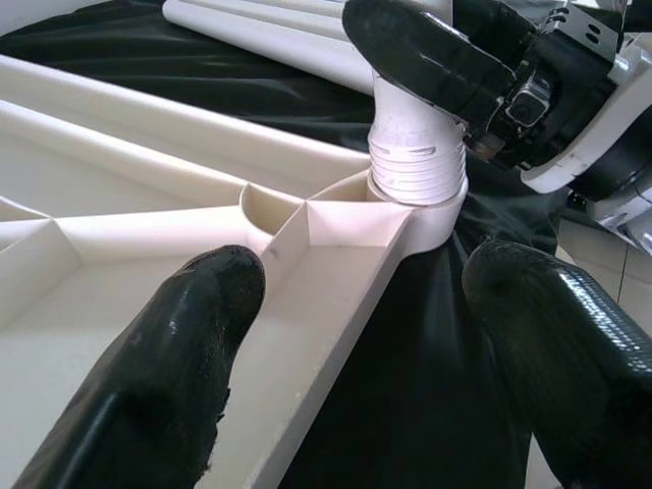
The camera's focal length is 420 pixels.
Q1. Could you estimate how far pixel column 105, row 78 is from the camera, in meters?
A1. 0.390

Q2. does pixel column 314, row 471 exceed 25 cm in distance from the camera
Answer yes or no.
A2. no

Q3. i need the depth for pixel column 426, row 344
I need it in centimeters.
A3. 17.9

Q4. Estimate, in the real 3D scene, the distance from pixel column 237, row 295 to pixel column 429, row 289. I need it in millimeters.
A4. 136

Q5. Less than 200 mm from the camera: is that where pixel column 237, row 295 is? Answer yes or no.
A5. yes

